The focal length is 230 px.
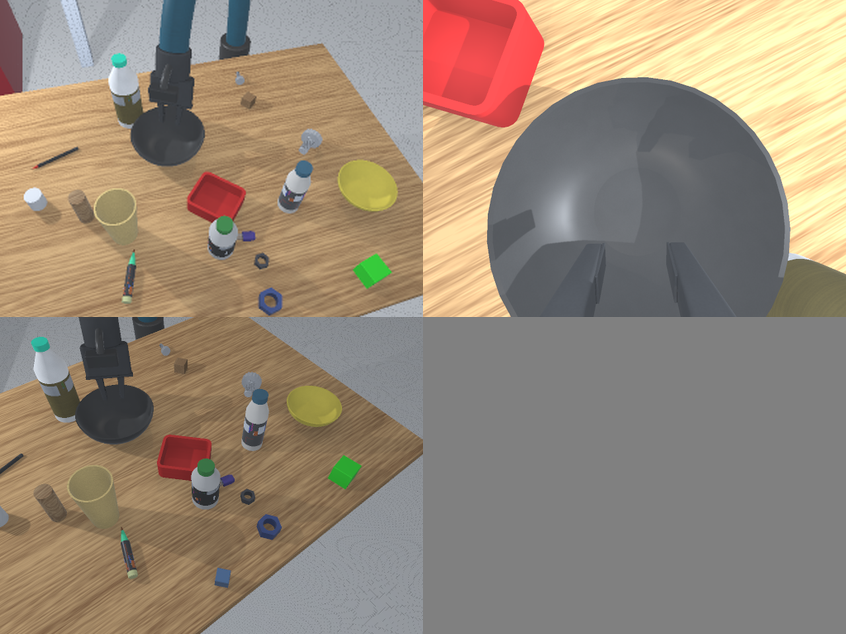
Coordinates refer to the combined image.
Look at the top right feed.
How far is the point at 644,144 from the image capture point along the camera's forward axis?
0.577 ft

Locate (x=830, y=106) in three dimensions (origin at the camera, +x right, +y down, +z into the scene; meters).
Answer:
(0.162, -0.043, 0.192)

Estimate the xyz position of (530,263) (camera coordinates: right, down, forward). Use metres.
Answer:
(-0.064, 0.064, 0.142)

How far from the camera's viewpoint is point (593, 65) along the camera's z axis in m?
0.193

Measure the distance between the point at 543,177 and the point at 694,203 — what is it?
0.111 m

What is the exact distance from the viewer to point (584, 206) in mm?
175

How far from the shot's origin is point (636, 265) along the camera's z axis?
0.171 m

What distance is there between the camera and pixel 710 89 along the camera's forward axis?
0.631ft

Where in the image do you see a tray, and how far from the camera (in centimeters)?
(475, 57), 18.9 centimeters

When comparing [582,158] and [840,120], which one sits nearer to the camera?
[582,158]

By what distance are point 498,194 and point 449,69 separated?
0.133 metres

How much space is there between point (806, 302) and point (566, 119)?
17.2 centimetres

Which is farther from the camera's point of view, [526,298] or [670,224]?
[670,224]

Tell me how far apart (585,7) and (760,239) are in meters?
0.222

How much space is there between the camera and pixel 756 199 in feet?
0.473

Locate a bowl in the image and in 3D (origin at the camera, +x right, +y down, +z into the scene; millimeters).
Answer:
(638, 200), at (3, 32, 177)

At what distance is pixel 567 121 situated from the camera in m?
0.146

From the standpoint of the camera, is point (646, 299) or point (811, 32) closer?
point (646, 299)

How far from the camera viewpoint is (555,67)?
0.192 meters
